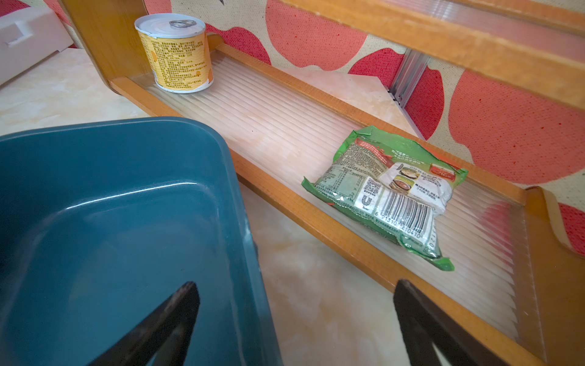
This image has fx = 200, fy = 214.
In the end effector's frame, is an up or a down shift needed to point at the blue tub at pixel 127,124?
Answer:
Up.
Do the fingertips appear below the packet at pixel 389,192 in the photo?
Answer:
Yes.
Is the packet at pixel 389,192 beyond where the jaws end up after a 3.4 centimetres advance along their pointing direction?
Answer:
Yes.
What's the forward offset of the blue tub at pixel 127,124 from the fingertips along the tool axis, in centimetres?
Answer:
9.4 centimetres.
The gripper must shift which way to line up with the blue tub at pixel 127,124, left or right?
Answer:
Left.
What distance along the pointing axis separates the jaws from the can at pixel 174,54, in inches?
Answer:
8.2 inches.
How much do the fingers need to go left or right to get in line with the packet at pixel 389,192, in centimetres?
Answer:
7.8 centimetres right.
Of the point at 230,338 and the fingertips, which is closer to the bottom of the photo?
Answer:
The point at 230,338.
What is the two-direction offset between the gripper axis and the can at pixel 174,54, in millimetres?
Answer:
142 millimetres left, 100 millimetres up.
